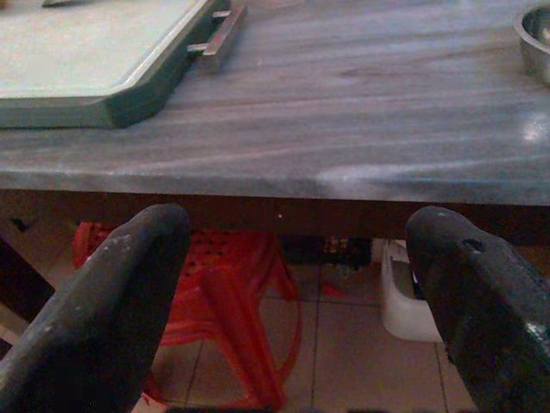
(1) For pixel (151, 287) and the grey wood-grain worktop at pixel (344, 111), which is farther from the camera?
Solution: grey wood-grain worktop at pixel (344, 111)
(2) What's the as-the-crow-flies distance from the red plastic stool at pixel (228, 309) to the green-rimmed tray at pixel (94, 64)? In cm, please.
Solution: 32.9
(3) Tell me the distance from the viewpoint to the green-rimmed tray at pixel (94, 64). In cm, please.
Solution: 26.9
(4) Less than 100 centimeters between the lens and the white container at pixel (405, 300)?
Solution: Yes.
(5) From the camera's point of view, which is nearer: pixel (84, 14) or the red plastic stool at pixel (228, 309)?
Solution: pixel (84, 14)
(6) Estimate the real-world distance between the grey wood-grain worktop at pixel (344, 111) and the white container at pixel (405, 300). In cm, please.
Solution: 57.5
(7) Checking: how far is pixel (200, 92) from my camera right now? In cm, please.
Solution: 26.6
